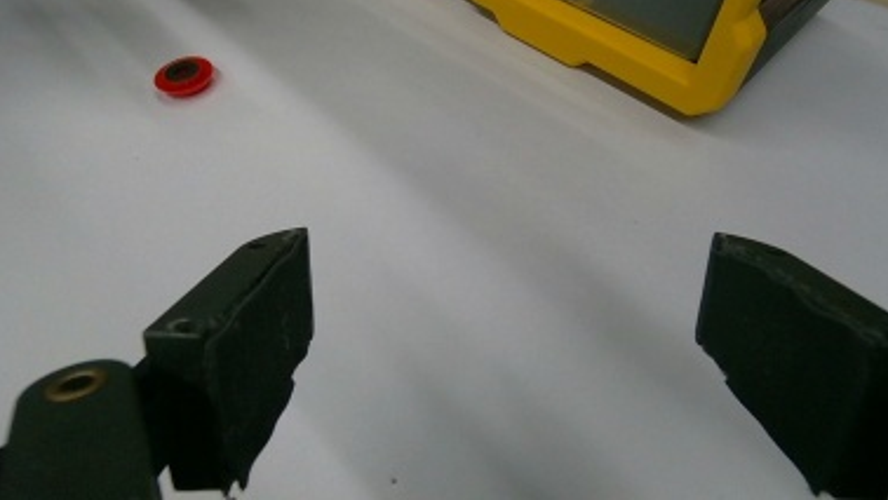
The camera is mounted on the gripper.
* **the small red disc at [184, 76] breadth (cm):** 2.9
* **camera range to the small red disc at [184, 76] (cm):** 26.6
